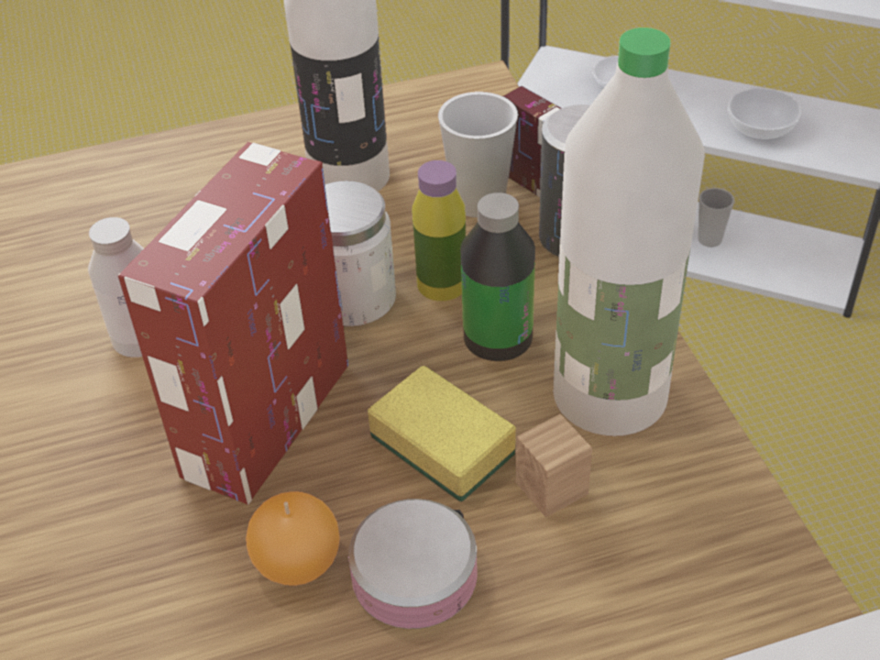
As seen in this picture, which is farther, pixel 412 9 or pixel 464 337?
pixel 412 9

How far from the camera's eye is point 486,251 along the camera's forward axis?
890 millimetres

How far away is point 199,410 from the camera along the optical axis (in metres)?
0.81

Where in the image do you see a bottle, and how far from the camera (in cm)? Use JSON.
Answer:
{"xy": [498, 281], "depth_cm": 89.9}

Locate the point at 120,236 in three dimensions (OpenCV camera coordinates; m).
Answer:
(-0.240, -0.070, 0.907)

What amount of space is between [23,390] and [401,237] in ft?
1.13

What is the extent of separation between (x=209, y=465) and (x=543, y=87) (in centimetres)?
156.3

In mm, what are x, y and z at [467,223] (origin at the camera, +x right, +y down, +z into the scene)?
(25, -96, 1081)

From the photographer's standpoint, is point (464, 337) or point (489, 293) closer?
point (489, 293)

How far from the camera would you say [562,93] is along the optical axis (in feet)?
7.41

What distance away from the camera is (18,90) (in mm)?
2888

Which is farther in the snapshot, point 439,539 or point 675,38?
point 675,38

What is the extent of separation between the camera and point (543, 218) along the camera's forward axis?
1028 mm

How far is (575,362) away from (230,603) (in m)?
0.29

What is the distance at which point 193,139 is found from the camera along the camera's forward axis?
1.18m

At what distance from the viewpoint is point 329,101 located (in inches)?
40.60

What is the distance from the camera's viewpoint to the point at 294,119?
3.941 feet

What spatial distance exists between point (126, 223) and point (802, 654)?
66.7cm
